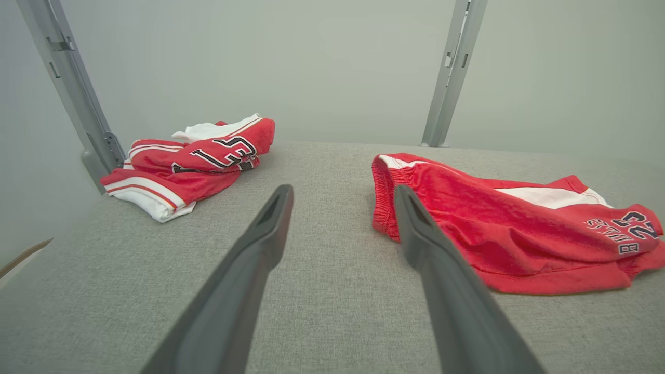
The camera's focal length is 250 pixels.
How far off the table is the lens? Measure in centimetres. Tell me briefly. The lens's height over the table is 21.3 centimeters.
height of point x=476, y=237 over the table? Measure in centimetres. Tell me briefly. Point x=476, y=237 is 3.7 centimeters above the table.
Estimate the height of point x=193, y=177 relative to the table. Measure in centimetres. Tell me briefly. Relative to the table, the height of point x=193, y=177 is 2.8 centimeters.
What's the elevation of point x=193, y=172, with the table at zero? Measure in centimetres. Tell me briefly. Measured up from the table, point x=193, y=172 is at 2.8 centimeters.
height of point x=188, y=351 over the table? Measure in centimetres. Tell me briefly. Relative to the table, the height of point x=188, y=351 is 15.3 centimeters.
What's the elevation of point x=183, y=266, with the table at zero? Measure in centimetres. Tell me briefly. Point x=183, y=266 is 0.0 centimeters above the table.
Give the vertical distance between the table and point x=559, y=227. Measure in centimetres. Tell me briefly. Point x=559, y=227 is 4.1 centimeters above the table.
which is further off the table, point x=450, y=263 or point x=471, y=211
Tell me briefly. Of point x=450, y=263 and point x=471, y=211, point x=450, y=263 is higher.
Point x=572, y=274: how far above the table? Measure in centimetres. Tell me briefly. Measured up from the table, point x=572, y=274 is at 1.6 centimeters.
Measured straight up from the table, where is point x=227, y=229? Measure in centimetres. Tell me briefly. Relative to the table, the height of point x=227, y=229 is 0.0 centimeters.
